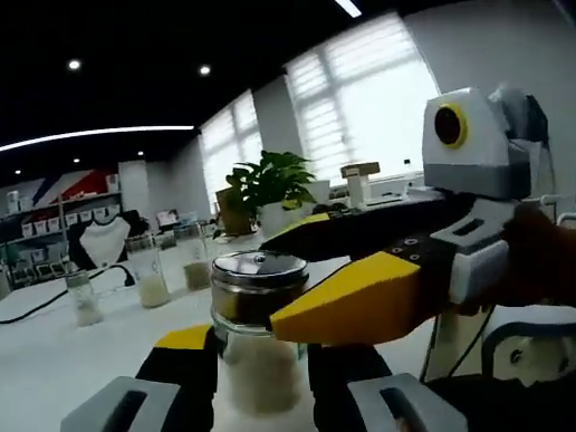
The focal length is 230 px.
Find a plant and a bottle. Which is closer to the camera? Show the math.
Plant: pixel (277, 179), depth ≈ 92.4 cm
Bottle: pixel (143, 258), depth ≈ 33.6 cm
Depths: 33.6 < 92.4
Closer: bottle
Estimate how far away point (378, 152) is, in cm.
207.6
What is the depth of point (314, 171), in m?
2.667
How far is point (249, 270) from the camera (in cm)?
8.9
